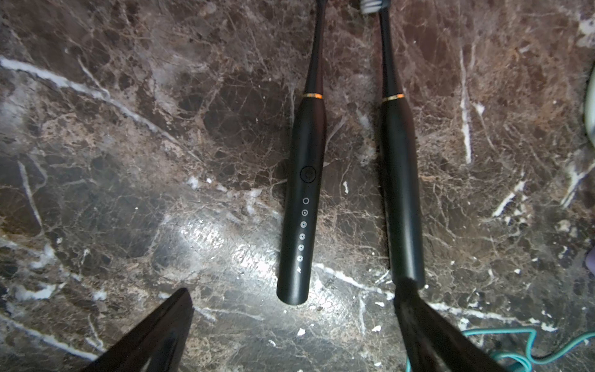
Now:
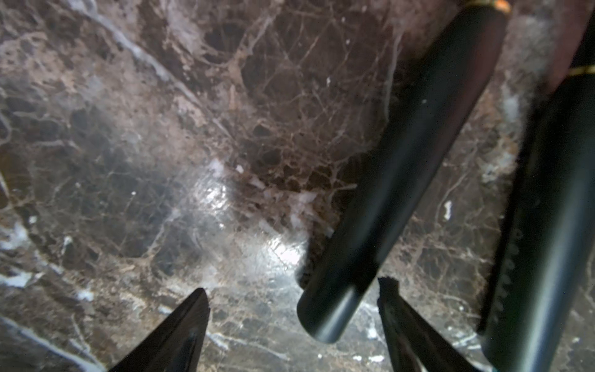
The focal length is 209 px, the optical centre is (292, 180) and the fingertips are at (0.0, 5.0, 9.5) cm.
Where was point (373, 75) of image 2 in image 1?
[282, 113]
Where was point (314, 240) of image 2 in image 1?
[265, 221]
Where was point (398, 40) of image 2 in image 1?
[292, 93]
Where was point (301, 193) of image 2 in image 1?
[251, 191]
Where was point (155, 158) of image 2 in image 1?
[151, 182]
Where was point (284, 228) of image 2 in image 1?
[244, 216]
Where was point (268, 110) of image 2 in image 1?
[223, 141]
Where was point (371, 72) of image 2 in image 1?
[280, 112]
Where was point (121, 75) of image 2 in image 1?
[126, 132]
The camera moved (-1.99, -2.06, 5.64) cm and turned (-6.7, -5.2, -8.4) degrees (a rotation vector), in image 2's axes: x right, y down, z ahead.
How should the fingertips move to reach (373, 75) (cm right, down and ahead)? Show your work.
Same point in image 1: (282, 113)
Lens distortion: small
Without the rotation = (282, 113) rotated by (6.7, 5.2, 8.4) degrees = (313, 85)
Shift in x = 313 - 373 = -60 px
Pixels from centre = 313 - 292 = 21 px
Depth = (focal length · move right - pixels from centre · move ahead) / shift = (209 · (-1.99) - 21 · 5.64) / (-60) = (-415.91 - 118.44) / (-60) = -534.35 / (-60) = 8.9 cm
Right of the camera ≈ 3.5 cm
Down from the camera ≈ -4.2 cm
From the fingertips = (right, down, depth) - fingertips = (3.5, -4.2, 8.9) - (0.0, 5.0, 9.5) = (3.5, -9.2, -0.6) cm
Between the fingers? no
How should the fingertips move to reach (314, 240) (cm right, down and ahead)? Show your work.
Same point in image 1: (265, 221)
Lens distortion: small
Without the rotation = (265, 221) rotated by (6.7, 5.2, 8.4) degrees = (281, 193)
Shift in y = 193 - 240 = -47 px
Pixels from centre = 193 - 180 = 13 px
Depth = (focal length · move down - pixels from centre · move ahead) / shift = (209 · (-2.06) - 13 · 5.64) / (-47) = (-430.54 - 73.32) / (-47) = -503.86 / (-47) = 10.7 cm
Right of the camera ≈ 1.1 cm
Down from the camera ≈ 2.9 cm
From the fingertips = (right, down, depth) - fingertips = (1.1, 2.9, 10.7) - (0.0, 5.0, 9.5) = (1.1, -2.1, 1.2) cm
Between the fingers? no
